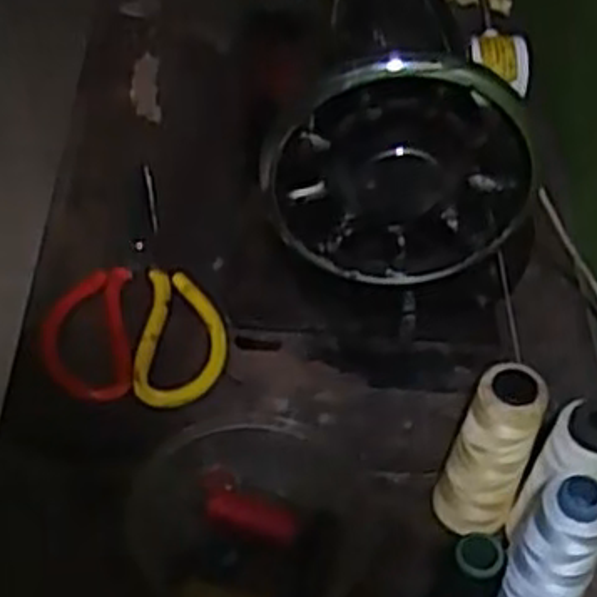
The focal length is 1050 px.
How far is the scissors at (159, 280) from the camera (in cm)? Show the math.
Opposite edges: (147, 164), (147, 406)
Physical span across the line of sight ≈ 15.3 cm
Span in pixels = 406 - 164 = 242 px
Distance = focal length · physical span / span in pixels = 1050 · 15.3 / 242 = 66.4 cm
